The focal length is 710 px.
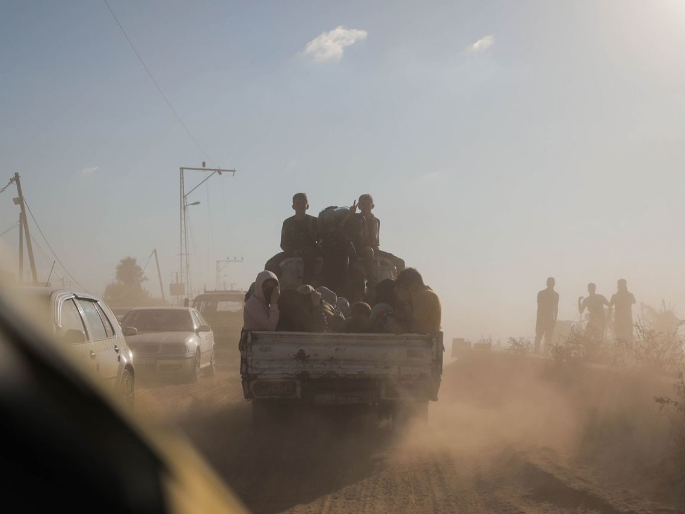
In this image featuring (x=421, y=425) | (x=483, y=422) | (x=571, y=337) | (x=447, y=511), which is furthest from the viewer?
(x=571, y=337)

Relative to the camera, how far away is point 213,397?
1229 cm

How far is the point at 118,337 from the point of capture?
8164 mm

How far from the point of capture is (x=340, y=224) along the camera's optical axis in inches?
452

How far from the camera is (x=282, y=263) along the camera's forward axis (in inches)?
455

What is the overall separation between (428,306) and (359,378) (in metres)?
1.27

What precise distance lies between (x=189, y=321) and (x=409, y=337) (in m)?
8.80

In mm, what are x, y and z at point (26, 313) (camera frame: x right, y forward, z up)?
(-2536, 5707, -456)

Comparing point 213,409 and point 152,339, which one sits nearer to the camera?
point 213,409

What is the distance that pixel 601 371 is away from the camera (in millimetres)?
9919

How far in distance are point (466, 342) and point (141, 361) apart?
14710 mm

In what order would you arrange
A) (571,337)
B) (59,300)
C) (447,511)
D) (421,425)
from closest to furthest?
(447,511) < (59,300) < (421,425) < (571,337)

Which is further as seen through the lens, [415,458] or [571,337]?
[571,337]

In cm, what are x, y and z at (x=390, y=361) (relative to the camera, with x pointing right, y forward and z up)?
(54, 796, -117)

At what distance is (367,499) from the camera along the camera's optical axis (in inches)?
225

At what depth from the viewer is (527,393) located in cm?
1133

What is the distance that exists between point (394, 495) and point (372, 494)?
0.60ft

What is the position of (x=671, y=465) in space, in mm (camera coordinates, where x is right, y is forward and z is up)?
(2639, 5695, -1672)

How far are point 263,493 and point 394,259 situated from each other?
6.89 meters

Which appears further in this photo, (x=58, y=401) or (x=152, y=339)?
(x=152, y=339)

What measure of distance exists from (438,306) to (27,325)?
4.73m

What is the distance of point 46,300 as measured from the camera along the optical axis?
6.28 meters

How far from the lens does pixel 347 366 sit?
26.0 feet
